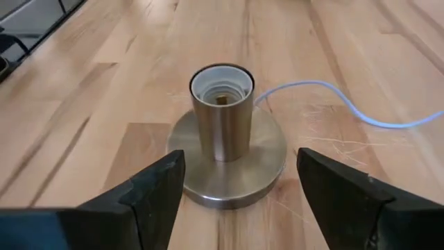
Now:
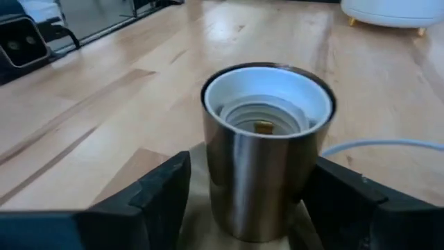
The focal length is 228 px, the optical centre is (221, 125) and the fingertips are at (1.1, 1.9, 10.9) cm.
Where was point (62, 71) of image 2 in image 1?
[30, 79]
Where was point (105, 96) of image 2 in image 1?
[83, 92]
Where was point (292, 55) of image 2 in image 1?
[222, 27]
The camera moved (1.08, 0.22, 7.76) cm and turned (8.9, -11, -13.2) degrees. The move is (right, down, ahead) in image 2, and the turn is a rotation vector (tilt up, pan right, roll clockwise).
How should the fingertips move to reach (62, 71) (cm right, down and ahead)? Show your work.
In image 1: (30, 79)
Lens distortion: small
Without the rotation = (30, 79) rotated by (-8.9, 11, 13.2) degrees = (108, 87)
Parallax in x = 108 - 62 = 46 px
Pixels from centre = 108 - 221 = -113 px
Depth = (focal length × move right - pixels from centre × move ahead) / parallax = (228 × 1.08 - (-113) × 7.76) / 46 = (246.24 - (-876.88)) / 46 = 1123.12 / 46 = 24.4 cm
Right of the camera ≈ -17.2 cm
Down from the camera ≈ -5.8 cm
Offset = (right, down, depth) - fingertips = (-17.2, -5.8, 24.4) - (1.1, 1.9, 10.9) = (-18.3, -7.7, 13.5) cm
If I closed now, would that point be between the fingertips? no
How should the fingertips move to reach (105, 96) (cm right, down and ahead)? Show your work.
In image 1: (83, 92)
Lens distortion: small
Without the rotation = (83, 92) rotated by (-8.9, 11, 13.2) degrees = (145, 106)
Parallax in x = 145 - 105 = 40 px
Pixels from centre = 145 - 221 = -76 px
Depth = (focal length × move right - pixels from centre × move ahead) / parallax = (228 × 1.08 - (-76) × 7.76) / 40 = (246.24 - (-589.76)) / 40 = 836 / 40 = 20.9 cm
Right of the camera = (x - centre x) × depth / focal length = (105 - 221) × 20.9 / 228 = -10.6 cm
Down from the camera = (y - centre y) × depth / focal length = (96 - 125) × 20.9 / 228 = -2.7 cm
Offset = (right, down, depth) - fingertips = (-10.6, -2.7, 20.9) - (1.1, 1.9, 10.9) = (-11.7, -4.6, 10.0) cm
If I closed now, would that point be between the fingertips? no
